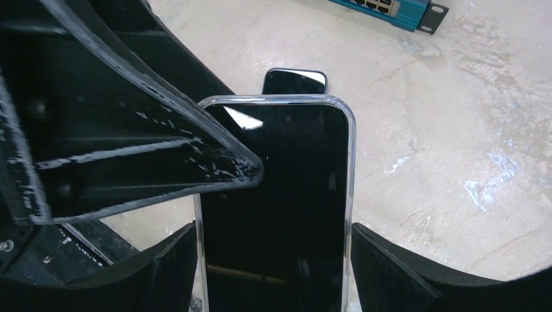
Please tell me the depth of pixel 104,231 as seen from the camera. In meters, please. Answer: 0.343 m
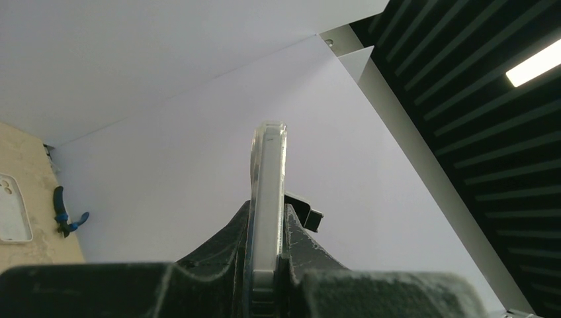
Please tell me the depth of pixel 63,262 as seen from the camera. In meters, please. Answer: 0.633 m
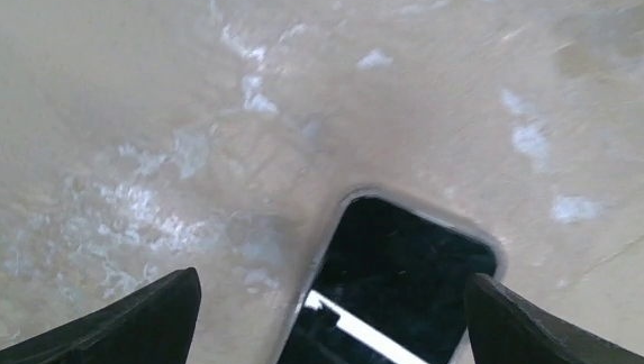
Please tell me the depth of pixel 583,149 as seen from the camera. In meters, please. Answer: 0.198 m
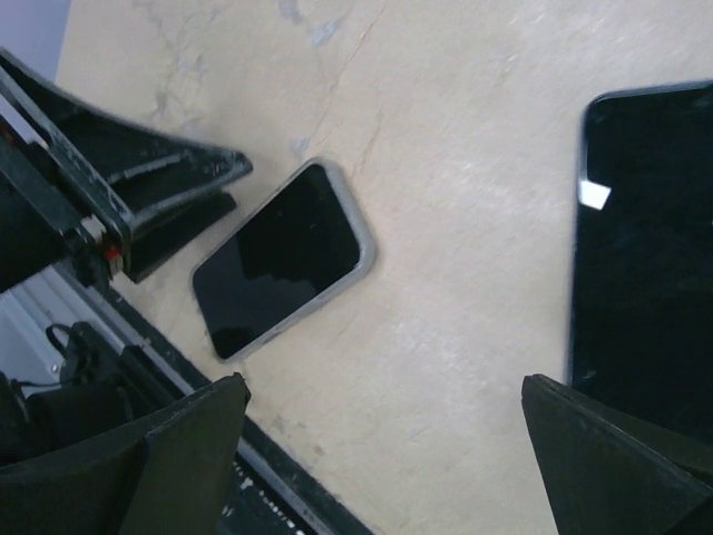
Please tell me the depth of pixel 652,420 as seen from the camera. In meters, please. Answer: 0.185 m
